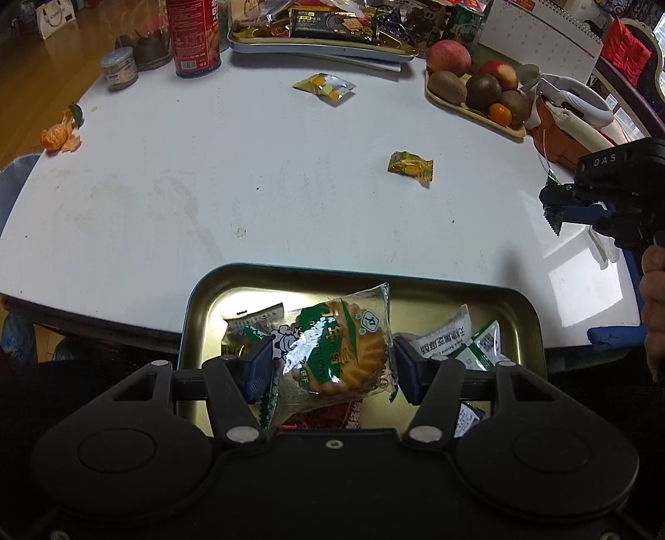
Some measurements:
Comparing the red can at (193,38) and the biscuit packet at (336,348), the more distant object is the red can.
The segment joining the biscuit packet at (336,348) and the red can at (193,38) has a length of 436 millimetres.
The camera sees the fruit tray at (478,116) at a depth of 400 millimetres.
